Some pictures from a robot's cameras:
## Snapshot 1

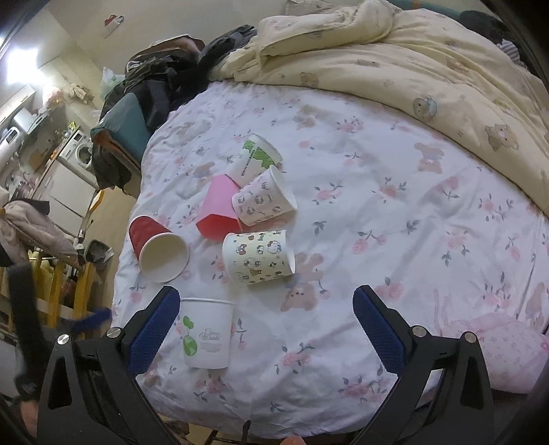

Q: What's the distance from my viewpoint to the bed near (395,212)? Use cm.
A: 23.6
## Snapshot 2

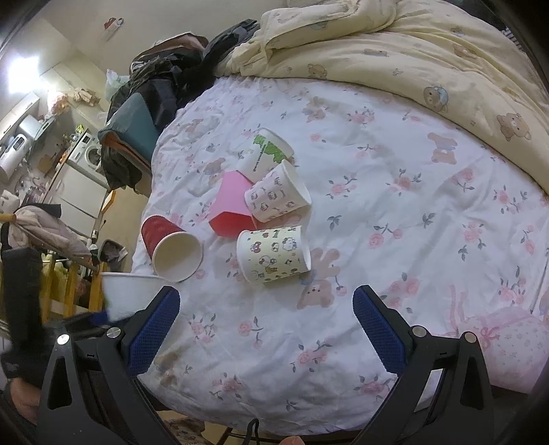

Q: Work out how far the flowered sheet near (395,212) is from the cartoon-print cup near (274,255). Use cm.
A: 15.9
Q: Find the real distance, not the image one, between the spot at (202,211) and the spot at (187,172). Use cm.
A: 11.9
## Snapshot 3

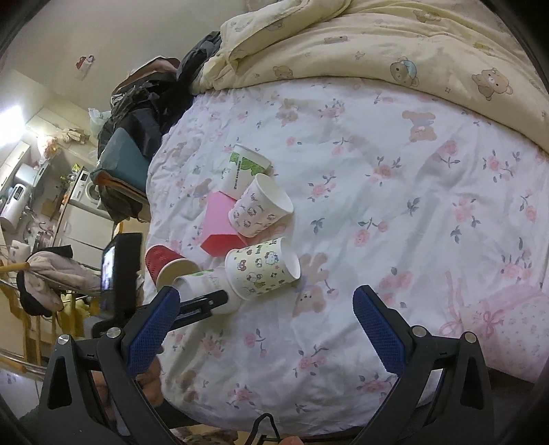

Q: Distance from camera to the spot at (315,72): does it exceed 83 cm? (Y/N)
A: N
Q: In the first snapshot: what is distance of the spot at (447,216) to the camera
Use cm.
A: 19.6
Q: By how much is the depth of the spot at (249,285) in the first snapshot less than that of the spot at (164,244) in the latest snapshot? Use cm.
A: 15.6
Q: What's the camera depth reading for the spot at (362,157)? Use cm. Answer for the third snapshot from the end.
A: 29.6
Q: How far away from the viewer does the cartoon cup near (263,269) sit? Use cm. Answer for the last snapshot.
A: 22.6
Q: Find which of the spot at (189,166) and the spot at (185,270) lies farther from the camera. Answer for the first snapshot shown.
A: spot at (189,166)
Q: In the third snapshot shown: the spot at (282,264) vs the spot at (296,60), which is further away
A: spot at (296,60)
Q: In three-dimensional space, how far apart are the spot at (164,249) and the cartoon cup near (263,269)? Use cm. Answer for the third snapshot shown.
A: 23.2
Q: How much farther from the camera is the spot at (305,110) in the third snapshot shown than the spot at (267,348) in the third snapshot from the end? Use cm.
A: 13.6
